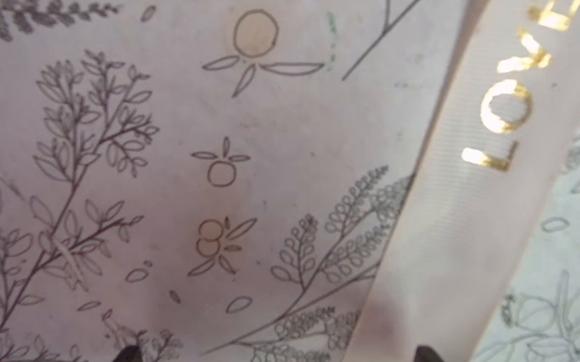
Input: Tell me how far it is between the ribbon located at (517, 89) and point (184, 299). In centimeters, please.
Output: Around 8.2 centimeters, point to point.
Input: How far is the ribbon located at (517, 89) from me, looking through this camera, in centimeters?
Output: It's 8.3 centimeters away.
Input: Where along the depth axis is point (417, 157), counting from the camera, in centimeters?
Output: It's about 8.9 centimeters away.
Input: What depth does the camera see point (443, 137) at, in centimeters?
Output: Its depth is about 8.7 centimeters.
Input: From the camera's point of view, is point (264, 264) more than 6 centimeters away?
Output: Yep.
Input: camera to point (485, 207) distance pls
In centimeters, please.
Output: The camera is 9.4 centimeters from point (485, 207).
